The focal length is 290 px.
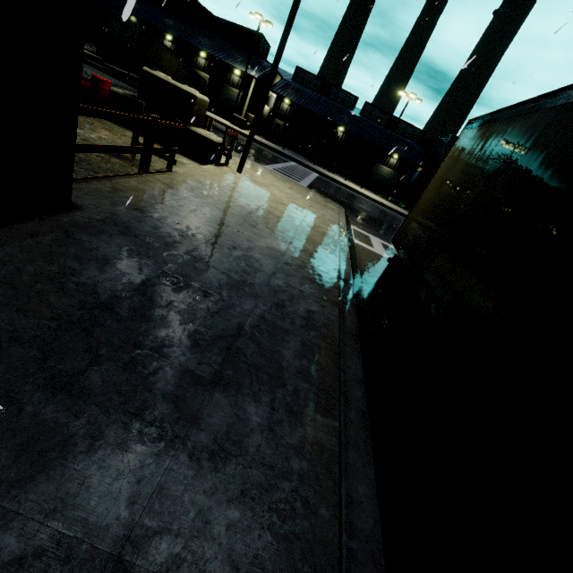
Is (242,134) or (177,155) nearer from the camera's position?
(177,155)

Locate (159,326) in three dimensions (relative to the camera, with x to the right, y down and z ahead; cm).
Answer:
(-126, 39, 284)

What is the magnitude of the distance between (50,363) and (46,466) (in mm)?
764

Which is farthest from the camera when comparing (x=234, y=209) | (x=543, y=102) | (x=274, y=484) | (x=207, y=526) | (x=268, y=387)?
(x=234, y=209)

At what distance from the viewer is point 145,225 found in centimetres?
443

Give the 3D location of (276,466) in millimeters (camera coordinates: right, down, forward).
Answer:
(-78, 1361, 2162)

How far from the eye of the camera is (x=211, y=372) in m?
2.64

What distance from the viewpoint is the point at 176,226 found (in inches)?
191

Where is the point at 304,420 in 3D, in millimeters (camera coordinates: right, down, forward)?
(169, 1229, 2631)

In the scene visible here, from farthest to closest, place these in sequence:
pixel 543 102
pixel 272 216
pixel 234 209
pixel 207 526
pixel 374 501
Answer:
pixel 272 216 → pixel 234 209 → pixel 543 102 → pixel 374 501 → pixel 207 526

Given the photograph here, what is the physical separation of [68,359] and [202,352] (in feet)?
3.43

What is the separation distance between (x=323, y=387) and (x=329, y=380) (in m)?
0.15

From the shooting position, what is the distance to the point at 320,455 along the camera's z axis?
94.4 inches

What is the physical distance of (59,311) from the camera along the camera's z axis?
98.5 inches

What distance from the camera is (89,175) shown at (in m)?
5.11

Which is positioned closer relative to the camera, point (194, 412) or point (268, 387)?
point (194, 412)

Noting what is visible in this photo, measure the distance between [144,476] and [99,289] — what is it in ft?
6.27

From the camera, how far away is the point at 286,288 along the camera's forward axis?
4.65 meters

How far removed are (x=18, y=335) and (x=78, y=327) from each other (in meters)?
0.38

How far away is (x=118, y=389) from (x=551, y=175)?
14.3 feet

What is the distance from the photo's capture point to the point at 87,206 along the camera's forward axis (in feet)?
13.7

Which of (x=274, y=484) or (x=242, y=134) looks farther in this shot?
(x=242, y=134)

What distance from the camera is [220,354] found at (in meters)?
2.86
